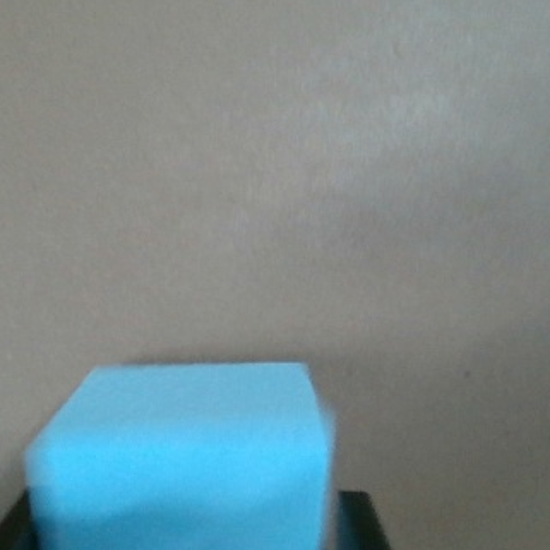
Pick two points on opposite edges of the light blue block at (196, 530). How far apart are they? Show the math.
Real size ≈ 6.1 cm
Opposite edges: (38, 530), (322, 530)
Size in pixels = 322 - 38 = 284 px
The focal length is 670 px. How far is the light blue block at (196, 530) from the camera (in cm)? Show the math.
Depth = focal length · real size / size in pixels = 670 · 6.1 / 284 = 14.4 cm
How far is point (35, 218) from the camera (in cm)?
21.5
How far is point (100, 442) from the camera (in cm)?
13.9
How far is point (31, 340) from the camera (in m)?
0.21
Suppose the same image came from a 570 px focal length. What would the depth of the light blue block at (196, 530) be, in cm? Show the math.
Depth = focal length · real size / size in pixels = 570 · 6.1 / 284 = 12.2 cm
